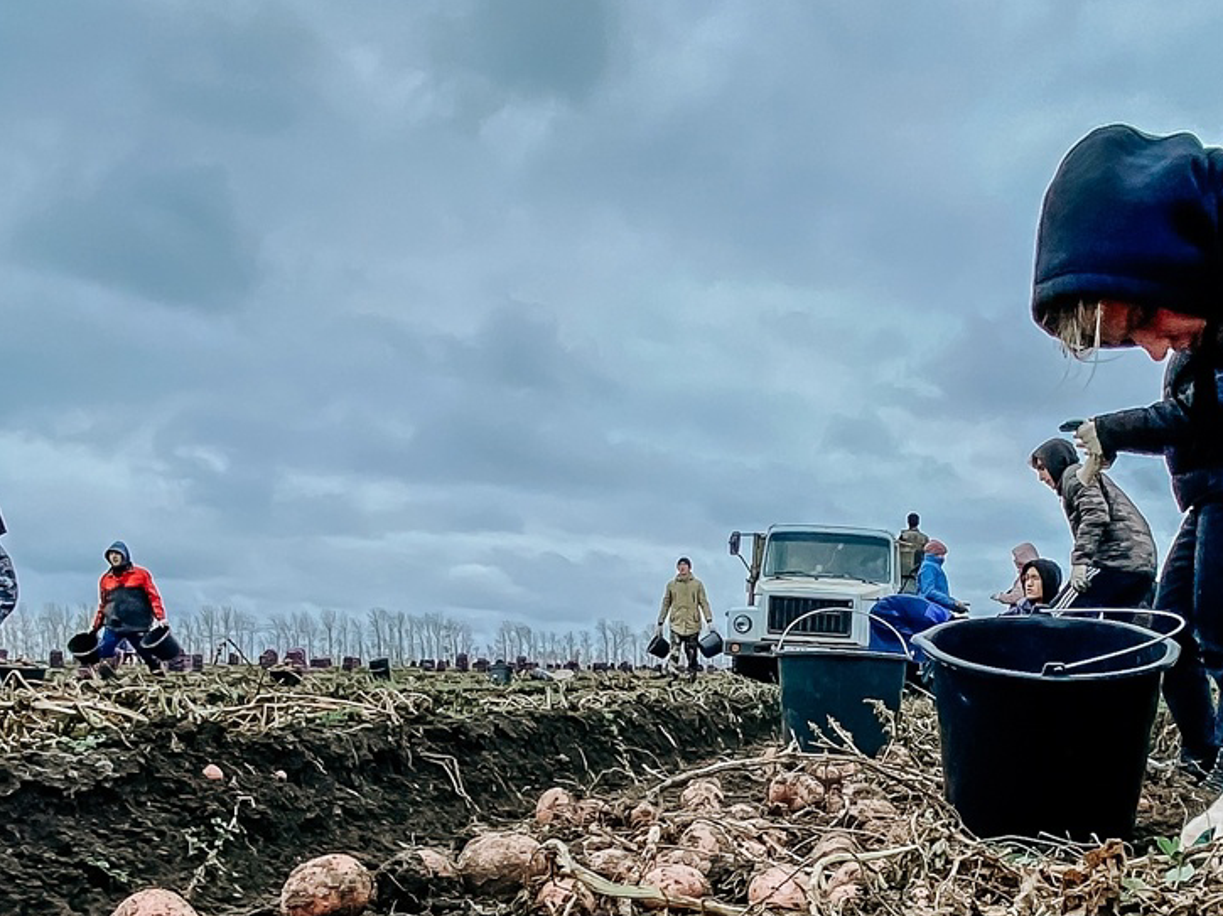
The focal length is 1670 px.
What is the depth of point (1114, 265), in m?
1.901
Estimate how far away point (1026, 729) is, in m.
2.225
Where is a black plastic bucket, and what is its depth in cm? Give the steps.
Pixel: (1046, 719)
Edge pixels: (921, 631), (1141, 790)
Size in pixels = sqrt((1141 - 921)^2 + (790 - 631)^2) = 271 px
Physical size: about 36.5 cm
Distance = focal length * physical size / size in pixels = 1670 * 36.5 / 271 = 224.9 cm
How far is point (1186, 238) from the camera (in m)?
1.905
